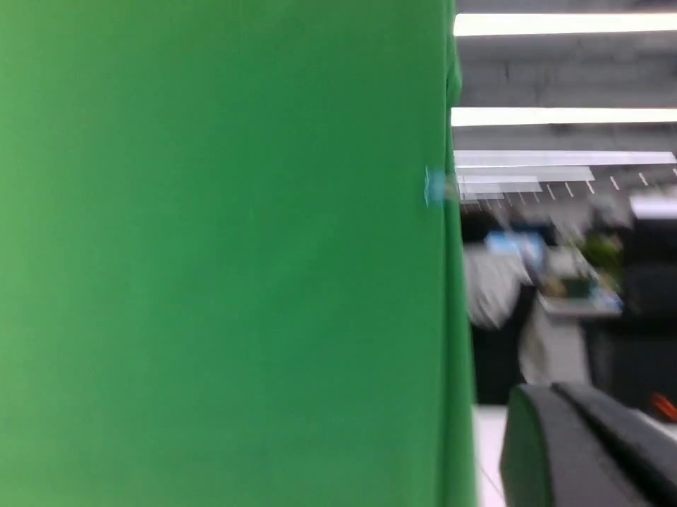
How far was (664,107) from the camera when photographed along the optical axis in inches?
150.87

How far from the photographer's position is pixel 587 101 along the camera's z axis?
3.864 m

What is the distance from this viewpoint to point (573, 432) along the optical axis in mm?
93

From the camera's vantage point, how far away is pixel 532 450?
93mm

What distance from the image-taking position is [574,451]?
0.089m

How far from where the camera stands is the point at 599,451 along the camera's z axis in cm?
8.9

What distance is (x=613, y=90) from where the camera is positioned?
3849mm

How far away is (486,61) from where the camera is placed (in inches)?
145.36

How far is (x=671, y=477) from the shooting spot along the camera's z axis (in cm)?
7.9
